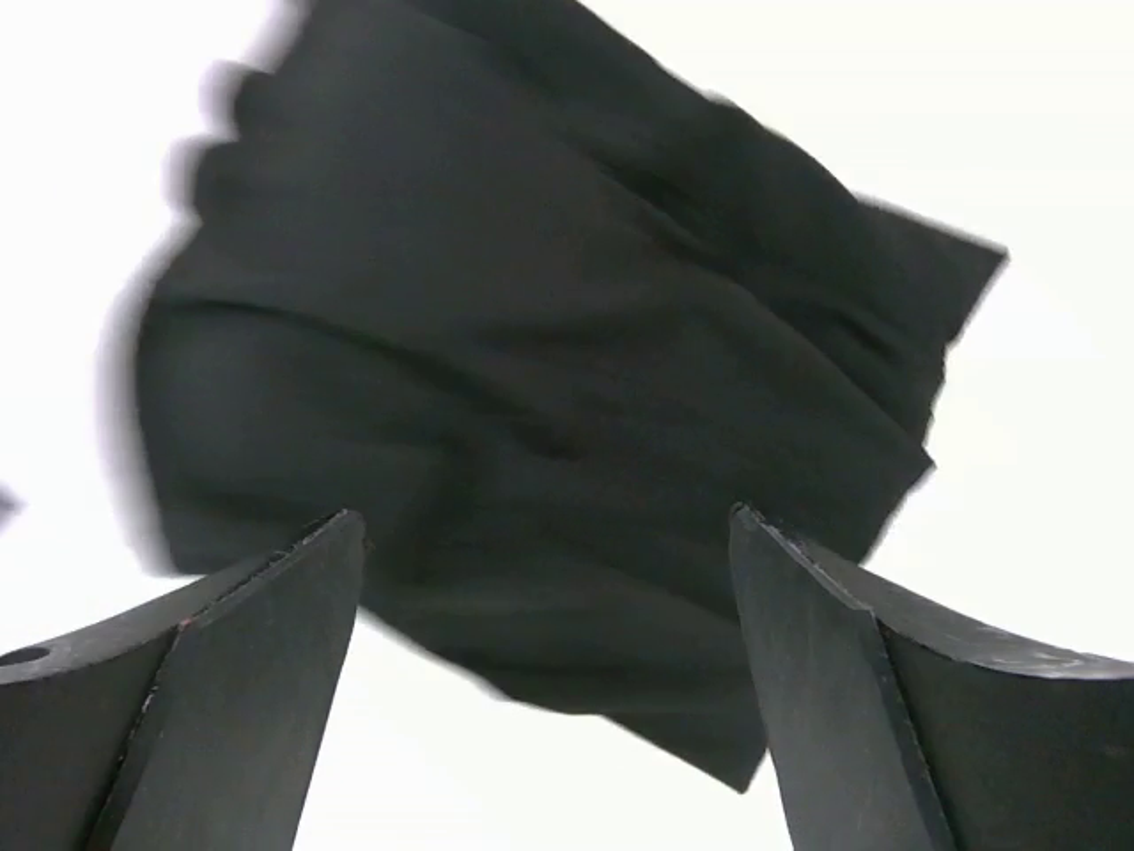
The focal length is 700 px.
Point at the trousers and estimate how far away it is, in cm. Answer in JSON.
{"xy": [532, 320], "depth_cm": 28.3}
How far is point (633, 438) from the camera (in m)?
0.297
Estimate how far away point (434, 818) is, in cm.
33.9
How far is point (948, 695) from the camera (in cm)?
6.3
